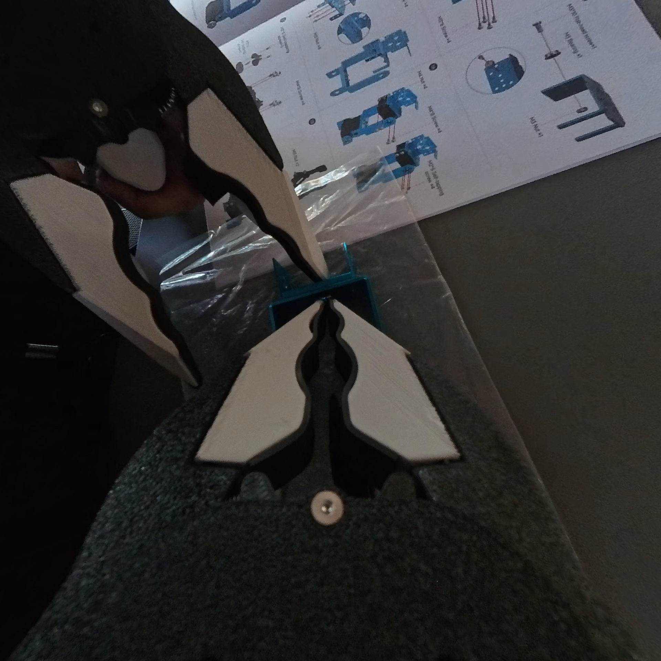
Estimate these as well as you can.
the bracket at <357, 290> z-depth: 150 mm
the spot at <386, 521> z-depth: 50 mm
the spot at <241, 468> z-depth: 63 mm
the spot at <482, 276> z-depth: 152 mm
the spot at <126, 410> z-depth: 192 mm
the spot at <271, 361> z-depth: 93 mm
